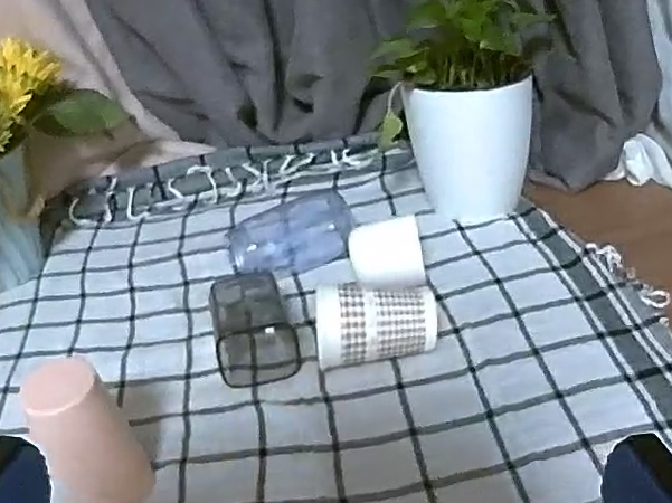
- Toward which side of the frame must the pink cup at 87,443 be moved to get to the white plant pot at 472,140? Say left or right. Return JSON.
- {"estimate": "right"}
- would the pink cup at 87,443 travel farther from the camera or closer to it on its way to the white cup at 385,250? Return JSON.
- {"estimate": "farther"}
- Given the pink cup at 87,443, is the white cup at 385,250 left or right of it in the image? Return JSON.
- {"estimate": "right"}
- For reaching the pink cup at 87,443, does the white cup at 385,250 go up or down in the picture? Return JSON.
- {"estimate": "down"}
- Does the pink cup at 87,443 have to move farther from or closer to the camera to get to the white plant pot at 472,140? Return JSON.
- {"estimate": "farther"}
